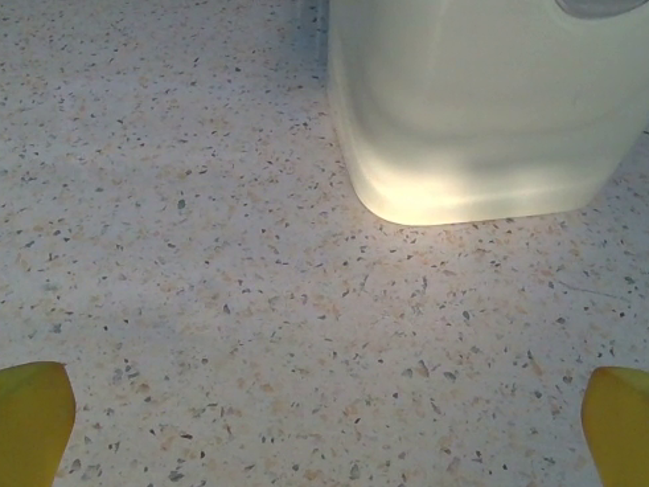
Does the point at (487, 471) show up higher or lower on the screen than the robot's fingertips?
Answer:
Lower.
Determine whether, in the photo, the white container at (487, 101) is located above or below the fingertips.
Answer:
Above.
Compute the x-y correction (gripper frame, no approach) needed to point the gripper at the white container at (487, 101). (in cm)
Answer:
Right: 5.4 cm, up: 2.5 cm.
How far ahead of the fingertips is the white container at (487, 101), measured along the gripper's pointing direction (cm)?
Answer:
10.4 cm.
